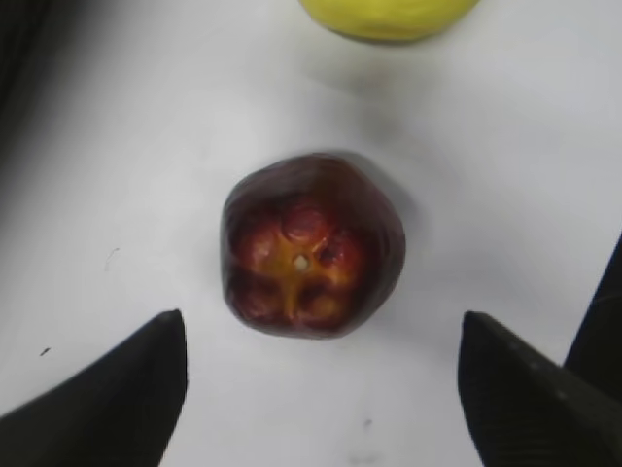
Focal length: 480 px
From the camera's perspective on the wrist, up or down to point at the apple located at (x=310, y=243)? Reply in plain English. In the picture, up.
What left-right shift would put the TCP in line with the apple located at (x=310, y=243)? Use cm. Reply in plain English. 0.3 cm left, more or less.
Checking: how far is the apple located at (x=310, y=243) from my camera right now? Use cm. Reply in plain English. I'd estimate 14.0 cm.
